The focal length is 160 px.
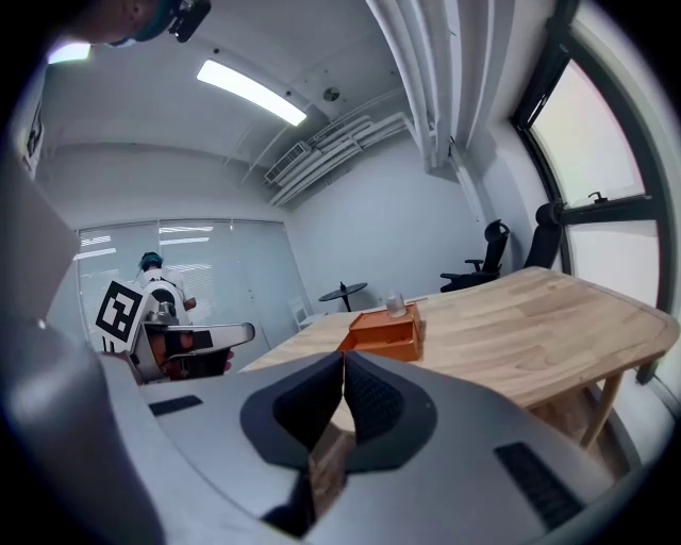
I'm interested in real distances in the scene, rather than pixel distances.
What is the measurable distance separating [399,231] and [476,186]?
1.174 meters

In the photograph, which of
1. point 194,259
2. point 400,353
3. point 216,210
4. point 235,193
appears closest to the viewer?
point 400,353

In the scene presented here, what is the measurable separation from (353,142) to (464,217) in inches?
73.27

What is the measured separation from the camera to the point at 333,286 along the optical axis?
294.5 centimetres

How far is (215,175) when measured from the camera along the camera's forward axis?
2.044m

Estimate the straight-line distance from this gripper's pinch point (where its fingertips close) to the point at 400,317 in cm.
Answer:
48.1

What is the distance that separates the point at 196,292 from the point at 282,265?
1.472 m

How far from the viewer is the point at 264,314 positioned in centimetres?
230.3

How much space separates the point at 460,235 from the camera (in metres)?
1.864

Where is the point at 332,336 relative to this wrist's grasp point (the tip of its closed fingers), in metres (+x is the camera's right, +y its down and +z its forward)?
(-0.043, 0.258, 0.631)

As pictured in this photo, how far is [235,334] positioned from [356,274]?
2566mm

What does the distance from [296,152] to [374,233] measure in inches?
67.31

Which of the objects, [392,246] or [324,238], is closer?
[392,246]

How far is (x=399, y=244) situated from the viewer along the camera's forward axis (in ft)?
7.526

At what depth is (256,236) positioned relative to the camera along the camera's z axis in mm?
2539

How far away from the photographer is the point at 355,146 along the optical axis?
2.043 metres

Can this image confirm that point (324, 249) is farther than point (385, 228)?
Yes

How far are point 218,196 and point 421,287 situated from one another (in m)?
3.500

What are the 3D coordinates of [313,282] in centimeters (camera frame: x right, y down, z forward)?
(-58.5, 20.9, 314.0)

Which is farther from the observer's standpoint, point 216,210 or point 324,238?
point 324,238

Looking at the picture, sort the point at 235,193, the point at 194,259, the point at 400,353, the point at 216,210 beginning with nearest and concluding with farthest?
1. the point at 400,353
2. the point at 194,259
3. the point at 216,210
4. the point at 235,193

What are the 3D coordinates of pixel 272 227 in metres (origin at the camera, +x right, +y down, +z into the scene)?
(-1.325, -0.850, 2.841)

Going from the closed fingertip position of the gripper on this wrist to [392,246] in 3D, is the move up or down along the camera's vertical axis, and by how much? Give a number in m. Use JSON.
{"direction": "up", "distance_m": 0.442}

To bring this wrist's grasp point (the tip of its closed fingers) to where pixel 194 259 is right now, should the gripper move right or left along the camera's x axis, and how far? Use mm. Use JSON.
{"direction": "left", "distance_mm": 1983}

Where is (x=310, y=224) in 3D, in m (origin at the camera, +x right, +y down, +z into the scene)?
(-0.634, -0.932, 3.006)

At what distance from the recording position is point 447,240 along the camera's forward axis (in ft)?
6.422

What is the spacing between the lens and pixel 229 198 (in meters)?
2.213
